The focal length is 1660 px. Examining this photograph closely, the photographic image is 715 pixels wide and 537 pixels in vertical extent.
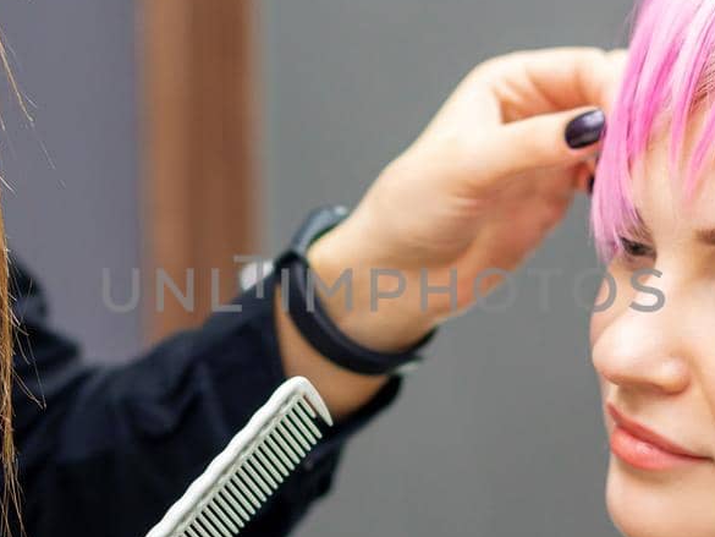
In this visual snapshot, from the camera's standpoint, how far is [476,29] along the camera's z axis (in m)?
1.15

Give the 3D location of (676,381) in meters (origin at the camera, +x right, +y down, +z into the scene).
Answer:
(0.14, 0.05, 0.72)

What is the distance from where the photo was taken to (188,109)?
130cm

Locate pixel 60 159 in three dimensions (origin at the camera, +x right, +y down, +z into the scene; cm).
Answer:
(-19, -7, 106)

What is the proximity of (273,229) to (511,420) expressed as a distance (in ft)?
0.76

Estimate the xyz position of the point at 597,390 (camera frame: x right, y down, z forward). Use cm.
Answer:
(17, 9, 116)

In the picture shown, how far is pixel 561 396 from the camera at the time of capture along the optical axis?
3.97ft

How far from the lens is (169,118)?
130cm

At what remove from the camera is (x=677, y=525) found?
733 millimetres

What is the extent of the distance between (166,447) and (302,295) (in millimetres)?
110

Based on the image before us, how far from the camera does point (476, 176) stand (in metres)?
0.85

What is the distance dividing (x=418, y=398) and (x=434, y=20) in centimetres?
30

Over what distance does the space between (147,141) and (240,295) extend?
16.0 inches

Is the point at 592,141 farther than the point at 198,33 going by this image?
No

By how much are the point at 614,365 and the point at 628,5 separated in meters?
0.46

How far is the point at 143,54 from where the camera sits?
4.17 feet

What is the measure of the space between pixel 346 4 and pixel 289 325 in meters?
0.42

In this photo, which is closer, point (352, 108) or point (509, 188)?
point (509, 188)

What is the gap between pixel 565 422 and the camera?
122 centimetres

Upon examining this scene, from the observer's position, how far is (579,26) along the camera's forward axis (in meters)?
1.13
